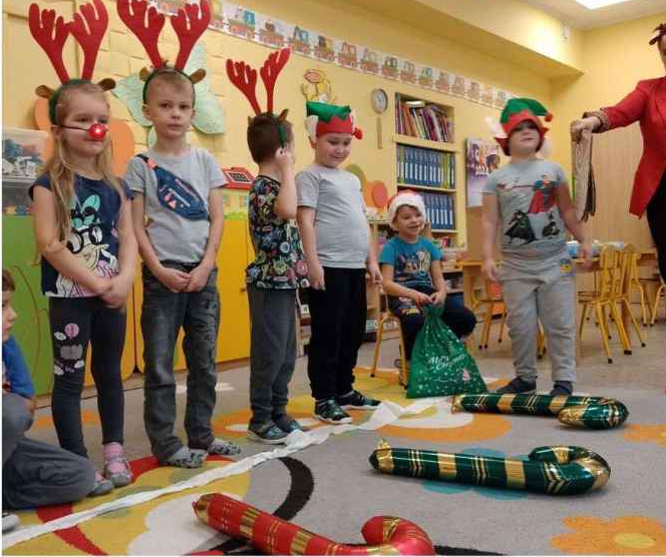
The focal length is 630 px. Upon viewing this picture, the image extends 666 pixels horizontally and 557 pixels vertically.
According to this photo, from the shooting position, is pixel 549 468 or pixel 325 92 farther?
pixel 325 92

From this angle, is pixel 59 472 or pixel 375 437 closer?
pixel 59 472

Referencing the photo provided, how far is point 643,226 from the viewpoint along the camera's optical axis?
6388 millimetres

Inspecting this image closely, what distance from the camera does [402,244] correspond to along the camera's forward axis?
297 centimetres

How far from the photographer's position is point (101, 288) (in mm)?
1586

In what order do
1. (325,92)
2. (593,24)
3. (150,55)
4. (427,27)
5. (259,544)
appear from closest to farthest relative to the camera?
(259,544)
(150,55)
(325,92)
(427,27)
(593,24)

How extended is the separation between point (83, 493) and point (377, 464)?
0.73m

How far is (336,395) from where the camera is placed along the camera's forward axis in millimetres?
2481

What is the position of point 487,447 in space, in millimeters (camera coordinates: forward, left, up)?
(1880, -465, -506)

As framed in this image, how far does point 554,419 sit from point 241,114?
272cm

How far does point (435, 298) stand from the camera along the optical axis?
2.78 m

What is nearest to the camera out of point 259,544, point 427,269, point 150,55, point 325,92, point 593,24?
point 259,544

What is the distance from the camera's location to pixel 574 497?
56.8 inches

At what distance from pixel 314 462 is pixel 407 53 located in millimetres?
4308

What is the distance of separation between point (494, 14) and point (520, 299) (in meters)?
3.93

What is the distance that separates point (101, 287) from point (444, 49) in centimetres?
485

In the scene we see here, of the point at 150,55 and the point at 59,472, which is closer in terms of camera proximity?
the point at 59,472

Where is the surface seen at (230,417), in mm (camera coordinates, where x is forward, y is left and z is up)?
(2423, 395, -534)

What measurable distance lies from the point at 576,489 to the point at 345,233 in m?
1.19

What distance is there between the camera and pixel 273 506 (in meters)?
1.45

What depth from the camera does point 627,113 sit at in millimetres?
2372

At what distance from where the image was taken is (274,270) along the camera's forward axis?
1993mm

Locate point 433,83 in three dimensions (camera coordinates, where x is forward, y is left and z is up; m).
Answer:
(5.52, -0.89, 1.73)
